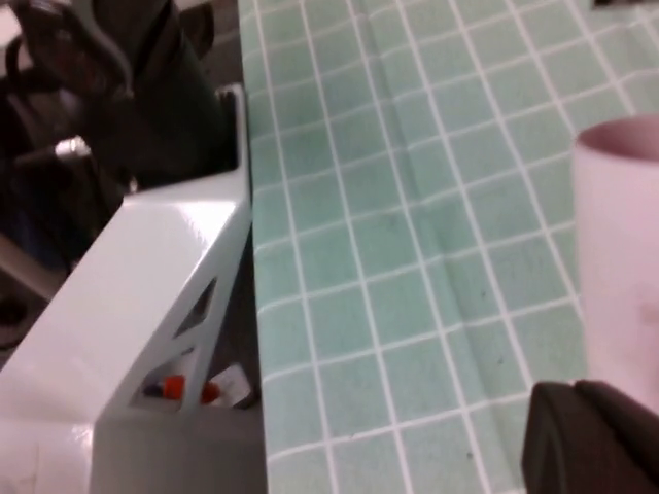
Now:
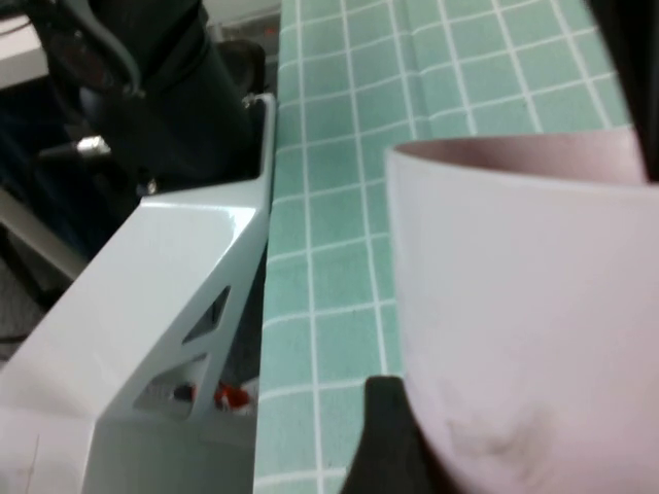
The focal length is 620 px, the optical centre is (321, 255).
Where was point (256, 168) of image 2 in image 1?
[235, 159]
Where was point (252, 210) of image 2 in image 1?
[234, 201]
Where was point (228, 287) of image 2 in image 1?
[215, 278]
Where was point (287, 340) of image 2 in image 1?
[283, 322]
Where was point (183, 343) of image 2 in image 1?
[175, 337]
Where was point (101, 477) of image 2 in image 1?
[105, 474]
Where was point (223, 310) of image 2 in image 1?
[211, 301]
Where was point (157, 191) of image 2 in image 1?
[138, 190]
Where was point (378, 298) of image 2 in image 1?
[363, 276]
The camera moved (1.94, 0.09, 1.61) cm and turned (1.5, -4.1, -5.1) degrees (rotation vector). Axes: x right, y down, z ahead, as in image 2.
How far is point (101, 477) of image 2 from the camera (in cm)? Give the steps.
In image 1: (105, 474)
Lens distortion: small
With the camera's turn undone = (105, 474) rotated by (-1.5, 4.1, 5.1) degrees = (133, 469)
Shift in x = 133 − 101 = 32 px
Pixels from centre = 133 − 321 = -188 px
Depth = (focal length × move right − pixels from centre × move ahead) / shift = (620 × 1.94 − (-188) × 1.61) / 32 = (1202.8 − (-302.68)) / 32 = 1505.48 / 32 = 47.0 cm
